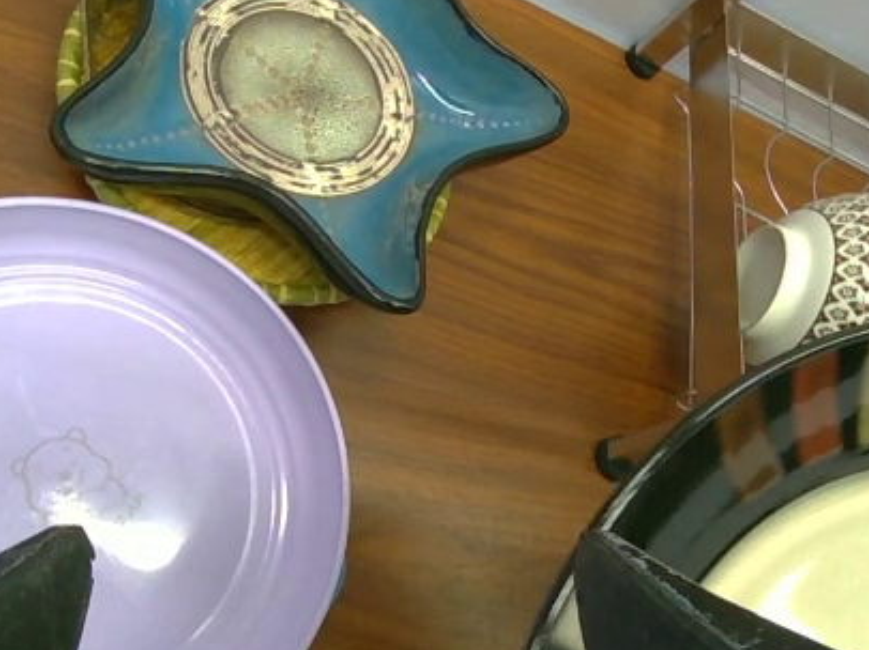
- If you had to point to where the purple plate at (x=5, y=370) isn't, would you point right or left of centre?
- right
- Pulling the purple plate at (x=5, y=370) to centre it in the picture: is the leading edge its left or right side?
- right
